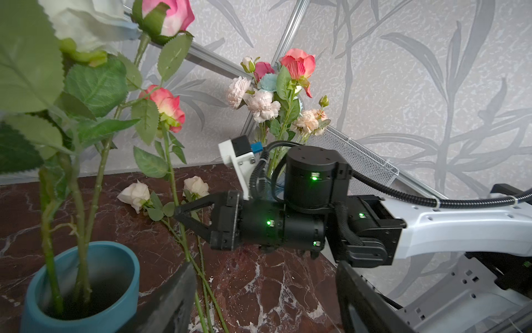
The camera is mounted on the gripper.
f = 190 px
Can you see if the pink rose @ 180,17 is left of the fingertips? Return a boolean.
true
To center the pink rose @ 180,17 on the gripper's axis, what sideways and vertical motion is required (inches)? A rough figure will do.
In the end effector's frame, pointing the fingers straight at the pink rose @ 180,17 calls for a shift of 3 inches to the left and 5 inches up.
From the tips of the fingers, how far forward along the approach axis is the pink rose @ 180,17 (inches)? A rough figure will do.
Approx. 7 inches.
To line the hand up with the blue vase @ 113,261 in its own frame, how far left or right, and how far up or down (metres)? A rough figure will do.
It's 0.16 metres to the left and 0.08 metres down.
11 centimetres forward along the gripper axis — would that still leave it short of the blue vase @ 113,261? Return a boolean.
false
